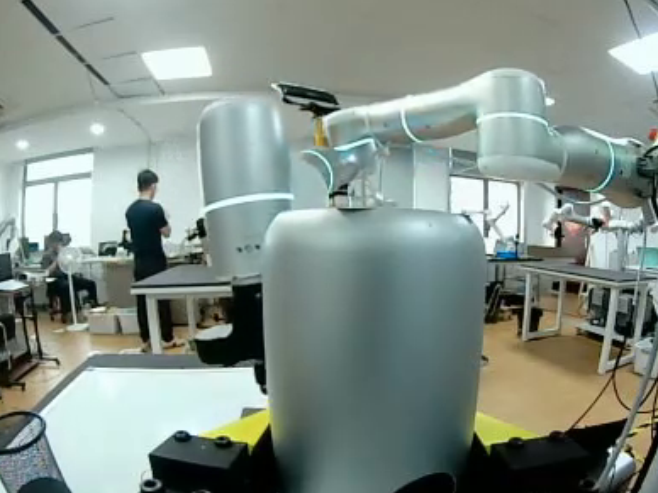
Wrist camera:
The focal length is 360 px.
Operator: Which object has the greater depth, the spot at pixel (224, 234) or the spot at pixel (112, 138)?
Robot: The spot at pixel (112, 138)
Operator: Which has more distance from the camera: the spot at pixel (633, 366) or the spot at pixel (584, 77)?
Robot: The spot at pixel (584, 77)
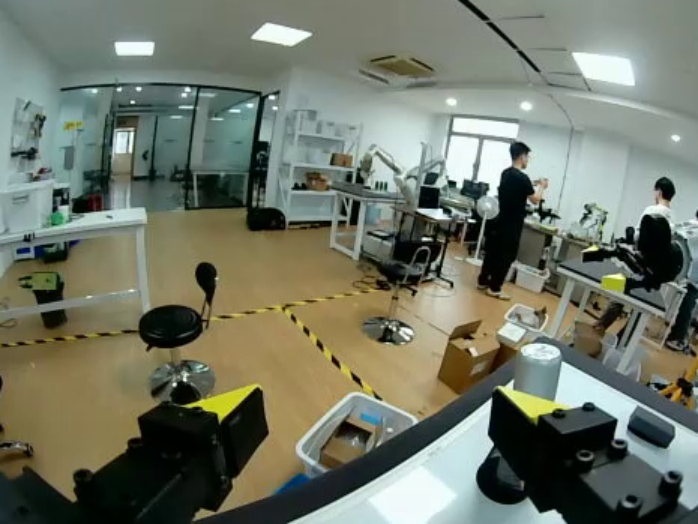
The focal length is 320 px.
Operator: Which object has the greater depth, the spot at pixel (446, 150) or the spot at pixel (497, 159)?
Robot: The spot at pixel (446, 150)
Operator: Which has more distance from the camera: the spot at pixel (544, 212) or the spot at pixel (284, 180)?
Robot: The spot at pixel (284, 180)
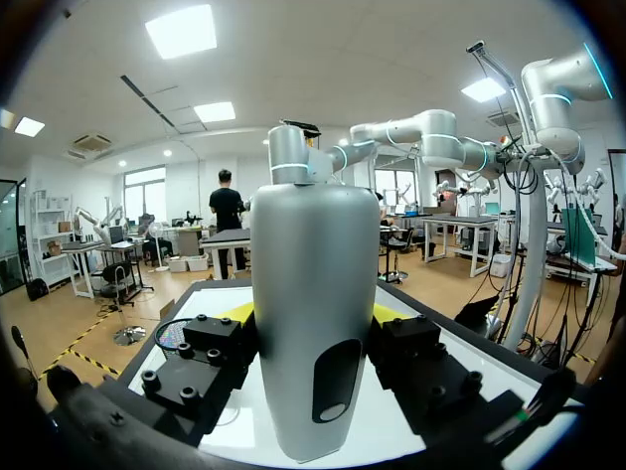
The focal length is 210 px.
Operator: Which object has the greater depth, the spot at pixel (229, 178) or the spot at pixel (260, 144)?
Robot: The spot at pixel (260, 144)
Operator: Which has more distance from the camera: the spot at pixel (268, 336) or the spot at pixel (408, 217)?
Robot: The spot at pixel (408, 217)
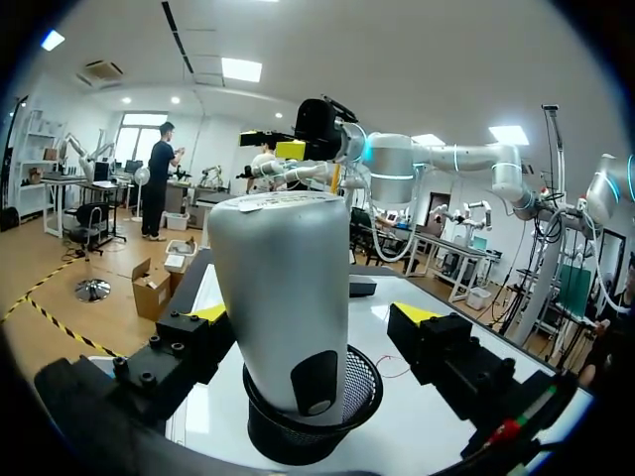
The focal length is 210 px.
Operator: Which object has the greater depth, the spot at pixel (297, 352) or the spot at pixel (185, 234)?
Robot: The spot at pixel (185, 234)
Operator: Which has more distance from the camera: the spot at pixel (251, 188) or the spot at pixel (443, 149)?
Robot: The spot at pixel (251, 188)
